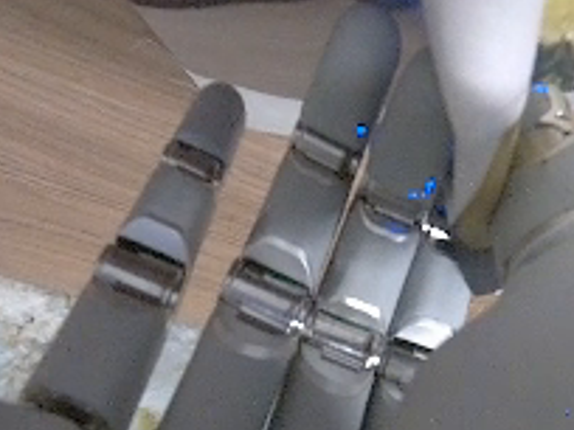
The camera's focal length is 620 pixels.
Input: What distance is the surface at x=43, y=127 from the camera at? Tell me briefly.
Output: The surface at x=43, y=127 sits about 0.372 m away.
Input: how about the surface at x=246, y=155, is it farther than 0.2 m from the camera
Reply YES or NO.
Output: YES
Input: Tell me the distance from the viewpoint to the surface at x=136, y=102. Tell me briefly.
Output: 0.351 m, roughly.
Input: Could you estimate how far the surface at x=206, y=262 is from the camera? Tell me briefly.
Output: Around 0.423 m.
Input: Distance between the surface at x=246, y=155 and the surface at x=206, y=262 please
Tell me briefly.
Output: Roughly 0.090 m.
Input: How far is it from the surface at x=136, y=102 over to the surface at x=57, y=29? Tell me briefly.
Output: Looks like 0.045 m.
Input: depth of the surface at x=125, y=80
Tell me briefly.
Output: The depth is 0.343 m.
